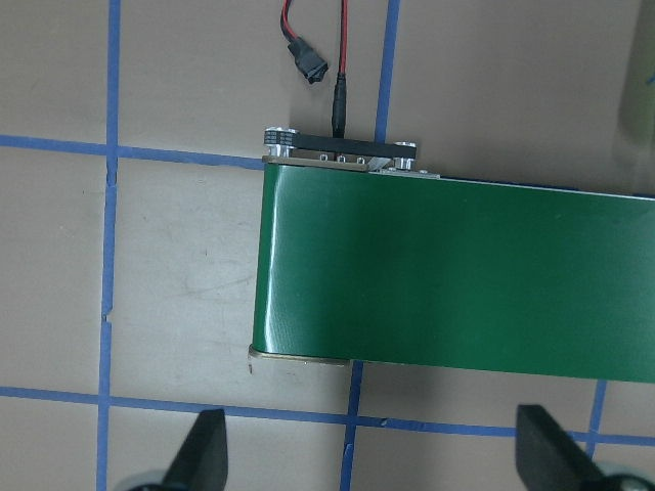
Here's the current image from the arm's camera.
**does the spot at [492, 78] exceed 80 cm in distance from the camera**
No.

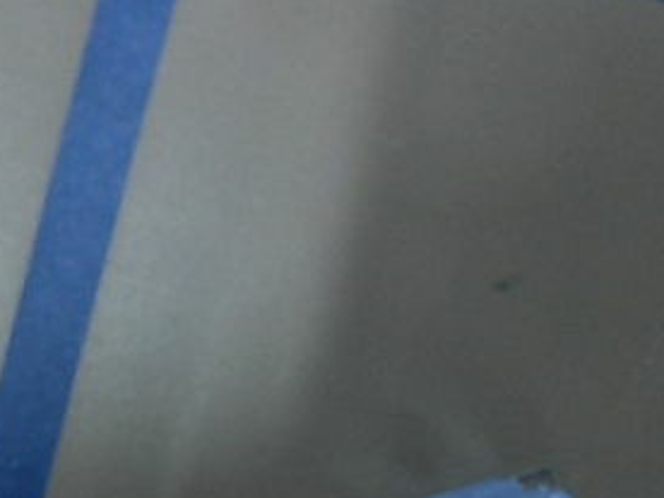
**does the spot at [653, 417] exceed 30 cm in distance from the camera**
No.

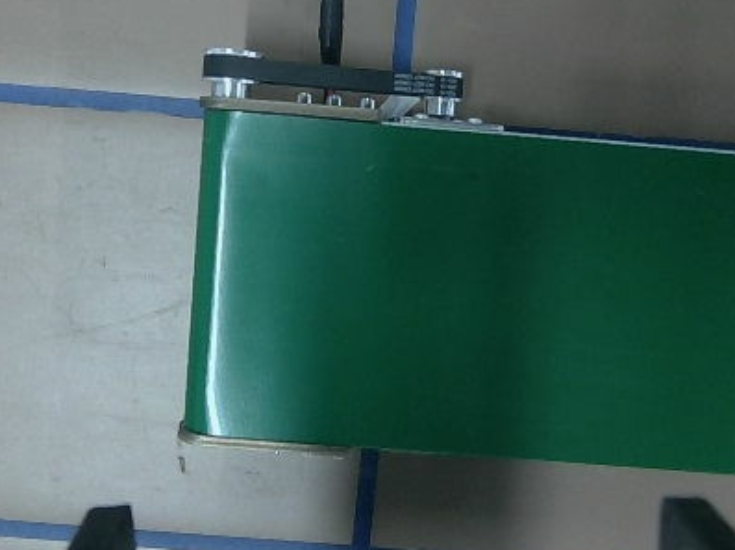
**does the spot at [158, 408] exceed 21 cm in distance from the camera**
Yes.

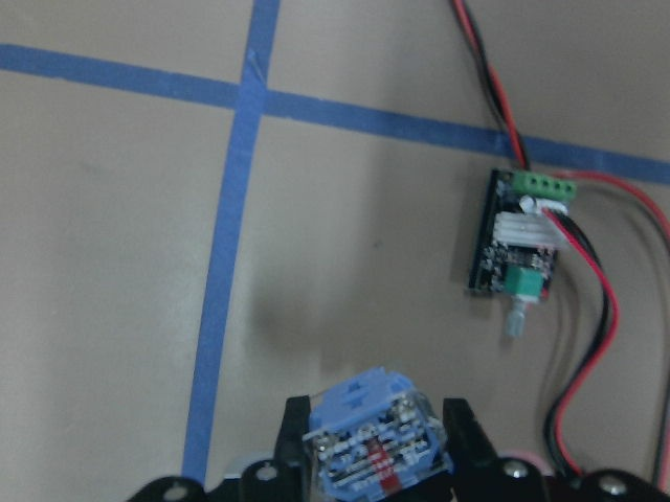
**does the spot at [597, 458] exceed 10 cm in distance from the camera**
Yes.

